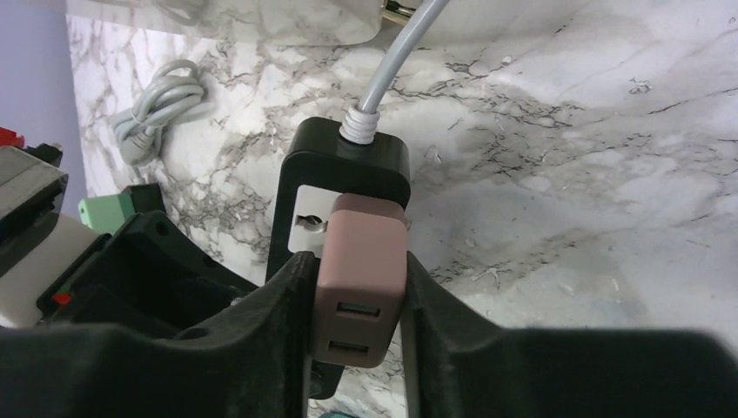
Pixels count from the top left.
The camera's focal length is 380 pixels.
Give the depth of the spot at (311,91) relative to the camera. Measure in inches. Just the number. Answer: 10.5
How distant is the spot at (594,239) from the spot at (654,211)? Measure in inches. Just the number. Answer: 1.0
Between the spot at (654,211) and the spot at (74,153), what's closest to the camera? Answer: spot at (654,211)
What is the true 3D distance from the spot at (311,91) to the spot at (267,92)? Measure in inches. Just the number. Answer: 2.0
in the picture how much farther away the spot at (251,89) is than the spot at (523,39)
Measure in inches. Just the number. Answer: 5.3
What is the range offset of the spot at (267,92) behind the spot at (594,239)? Measure in inches. Just the number. Answer: 5.1
